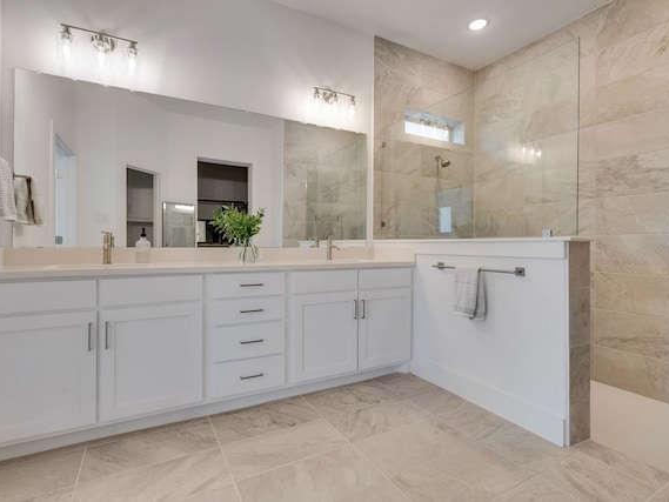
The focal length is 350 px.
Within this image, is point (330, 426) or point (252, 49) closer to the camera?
point (330, 426)

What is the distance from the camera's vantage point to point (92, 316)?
64.5 inches

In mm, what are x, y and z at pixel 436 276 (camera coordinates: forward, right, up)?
(2417, 701, -177)

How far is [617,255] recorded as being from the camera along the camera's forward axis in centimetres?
244

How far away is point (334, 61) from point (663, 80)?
2216mm

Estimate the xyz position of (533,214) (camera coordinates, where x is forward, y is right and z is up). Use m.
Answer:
(2.59, 1.46, 0.27)

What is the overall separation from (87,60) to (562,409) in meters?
3.15

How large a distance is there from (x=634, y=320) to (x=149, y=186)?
3.27 metres

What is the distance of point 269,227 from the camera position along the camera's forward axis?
2.55 m

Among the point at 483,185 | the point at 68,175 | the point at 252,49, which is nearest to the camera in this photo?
the point at 68,175

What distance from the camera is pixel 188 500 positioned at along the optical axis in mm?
1324

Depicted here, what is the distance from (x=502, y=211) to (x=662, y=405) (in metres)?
1.60

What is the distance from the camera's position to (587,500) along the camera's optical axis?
132 centimetres

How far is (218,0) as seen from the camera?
7.80ft

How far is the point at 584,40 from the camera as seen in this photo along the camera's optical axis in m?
2.69

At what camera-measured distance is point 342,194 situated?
116 inches

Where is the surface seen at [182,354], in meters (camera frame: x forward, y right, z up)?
(1.84, -0.79, -0.54)

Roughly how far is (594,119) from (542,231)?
0.95 metres

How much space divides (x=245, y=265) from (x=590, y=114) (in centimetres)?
272

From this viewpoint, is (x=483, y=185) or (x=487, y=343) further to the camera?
(x=483, y=185)

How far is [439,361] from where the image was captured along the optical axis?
2.39m

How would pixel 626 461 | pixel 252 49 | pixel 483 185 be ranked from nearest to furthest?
pixel 626 461 → pixel 252 49 → pixel 483 185

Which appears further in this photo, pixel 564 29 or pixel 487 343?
pixel 564 29
